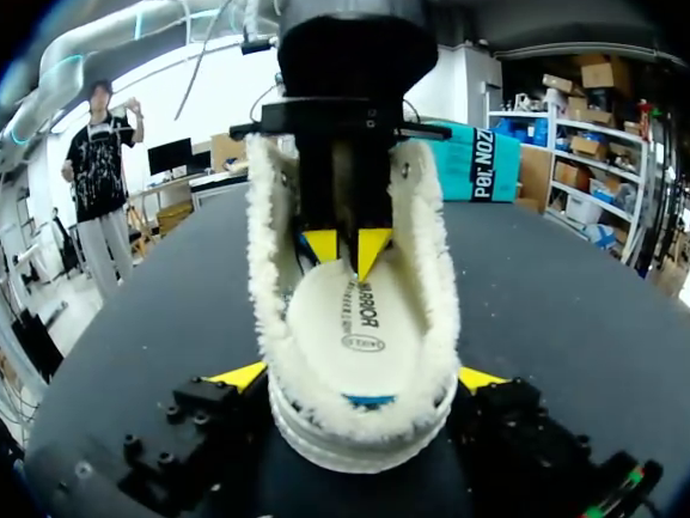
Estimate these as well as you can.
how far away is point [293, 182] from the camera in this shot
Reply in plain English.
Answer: The camera is 0.150 m from point [293, 182].
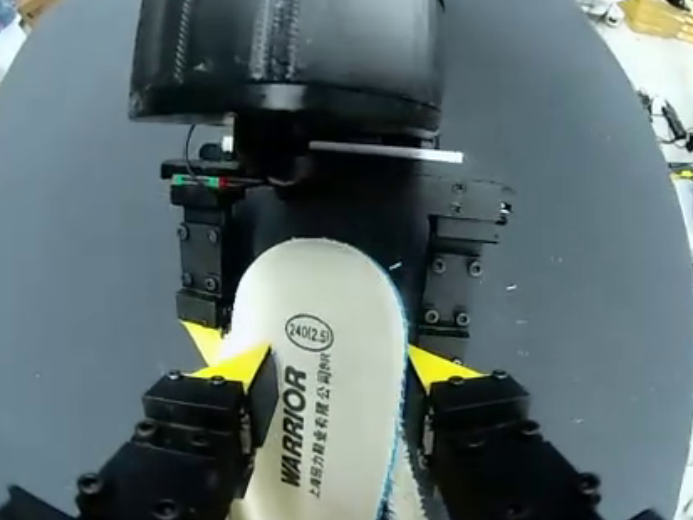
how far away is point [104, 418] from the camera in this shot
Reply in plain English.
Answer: The camera is 0.163 m from point [104, 418].
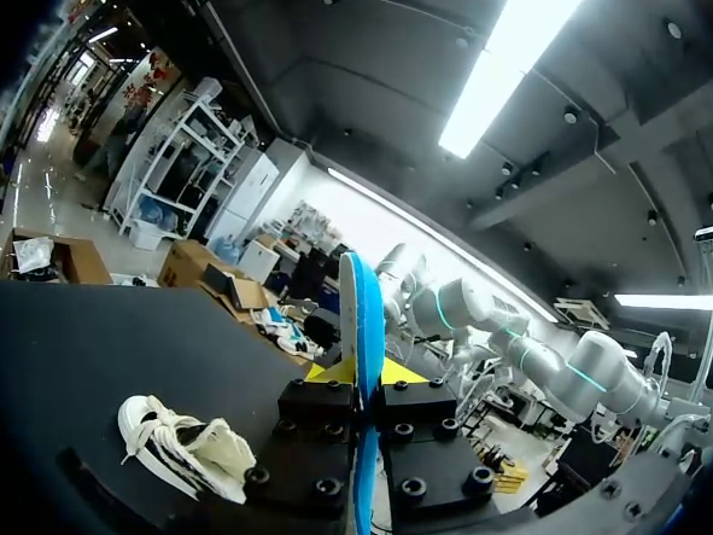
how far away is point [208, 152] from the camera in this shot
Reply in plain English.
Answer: The camera is 2.923 m from point [208, 152].
